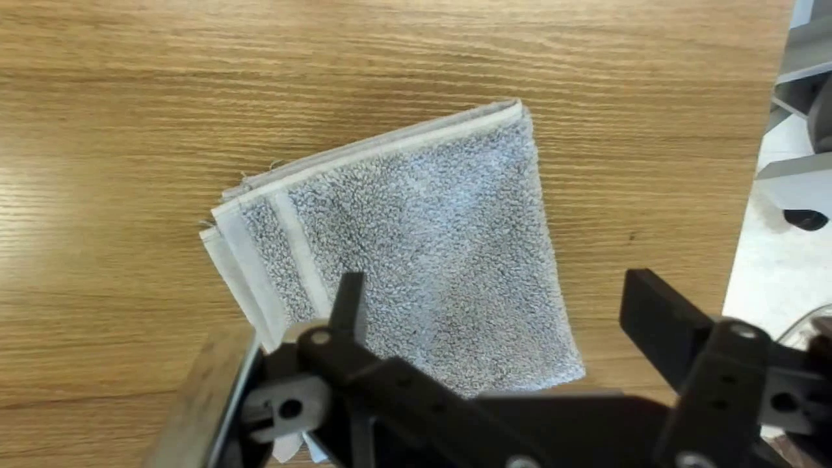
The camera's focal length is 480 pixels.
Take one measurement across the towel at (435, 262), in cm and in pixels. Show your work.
Actual size ≈ 17.8 cm
Edge pixels: (239, 304), (549, 239)
Size in the image = √((549 - 239)² + (304 - 239)²) = 317 px
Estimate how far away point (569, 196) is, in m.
0.279
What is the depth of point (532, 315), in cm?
28.3
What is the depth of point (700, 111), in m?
0.270
